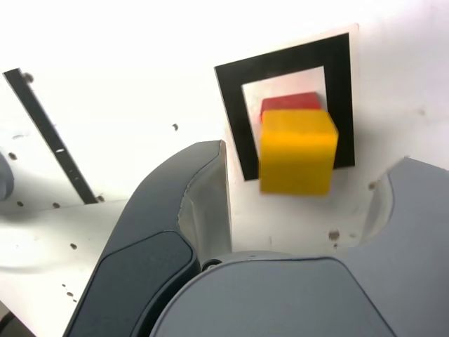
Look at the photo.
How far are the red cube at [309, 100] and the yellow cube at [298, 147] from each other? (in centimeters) Roughly 7.0 centimetres.
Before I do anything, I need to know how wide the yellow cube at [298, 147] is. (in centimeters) 3.9 centimetres
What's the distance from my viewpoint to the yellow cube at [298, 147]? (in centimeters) 14.7 centimetres.
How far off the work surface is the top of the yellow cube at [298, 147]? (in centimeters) It reaches 8.1 centimetres.
